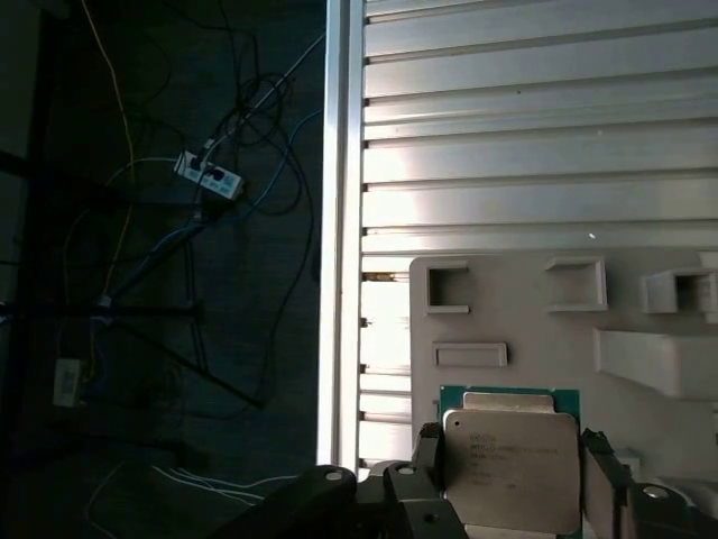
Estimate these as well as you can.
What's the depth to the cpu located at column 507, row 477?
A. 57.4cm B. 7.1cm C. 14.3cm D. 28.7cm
C. 14.3cm
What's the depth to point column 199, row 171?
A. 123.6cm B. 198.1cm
A. 123.6cm
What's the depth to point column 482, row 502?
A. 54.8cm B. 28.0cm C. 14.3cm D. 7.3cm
C. 14.3cm
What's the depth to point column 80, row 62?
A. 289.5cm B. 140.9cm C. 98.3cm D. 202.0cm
B. 140.9cm
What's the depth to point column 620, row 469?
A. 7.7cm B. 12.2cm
B. 12.2cm
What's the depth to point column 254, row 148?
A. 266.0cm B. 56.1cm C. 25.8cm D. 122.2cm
D. 122.2cm
